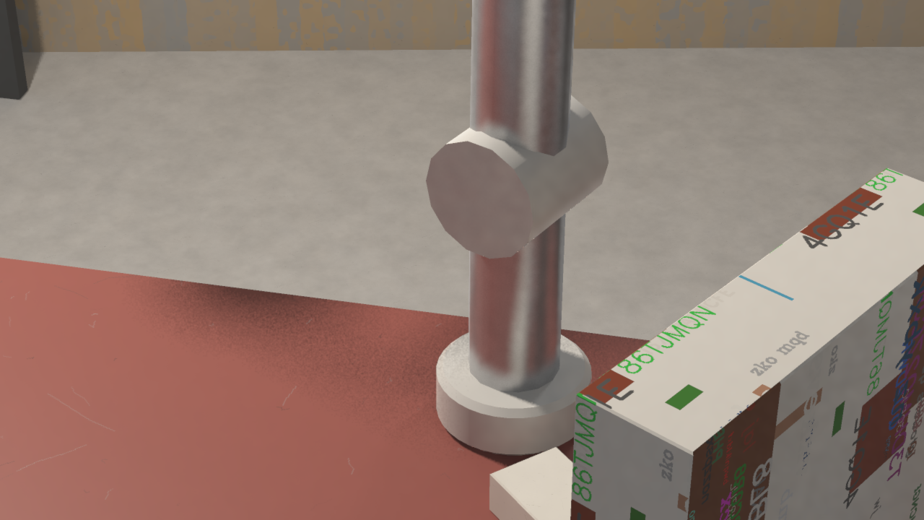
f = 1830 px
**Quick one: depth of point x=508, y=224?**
About 98.9 cm.

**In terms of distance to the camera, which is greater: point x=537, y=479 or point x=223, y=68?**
Point x=223, y=68.

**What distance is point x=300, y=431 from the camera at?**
109.6 cm, roughly.

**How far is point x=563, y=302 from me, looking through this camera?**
Roughly 286.4 cm from the viewpoint.

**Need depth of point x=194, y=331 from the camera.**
The camera is 118.2 cm from point x=194, y=331.

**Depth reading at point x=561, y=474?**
Close to 102.2 cm.

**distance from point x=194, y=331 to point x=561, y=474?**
Approximately 28.8 cm.

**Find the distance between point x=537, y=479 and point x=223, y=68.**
I'd say 260.0 cm.

